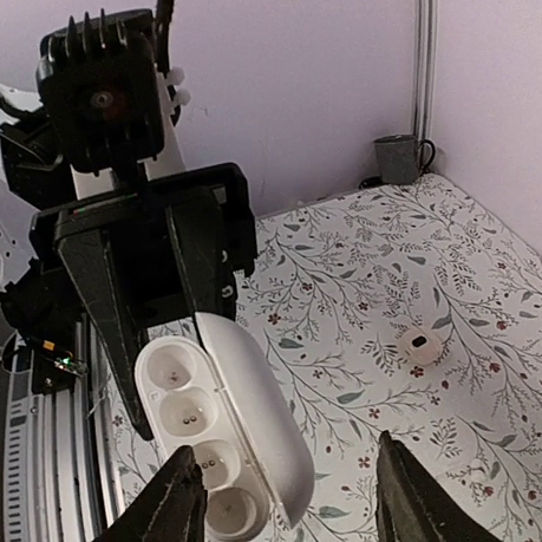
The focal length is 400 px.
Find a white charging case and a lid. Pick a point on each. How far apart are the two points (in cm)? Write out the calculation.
White charging case: pixel (213, 399), depth: about 10.7 cm
Lid: pixel (275, 442), depth: about 9.4 cm
Difference in the image plane: about 1.9 cm
Depth difference = 10.7 - 9.4 = 1.3 cm
Total distance = sqrt(difference in the image plane^2 + depth difference^2) = sqrt(1.9^2 + 1.3^2) = 2.3 cm
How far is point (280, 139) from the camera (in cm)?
74.0
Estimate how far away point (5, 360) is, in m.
0.520
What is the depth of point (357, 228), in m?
0.695
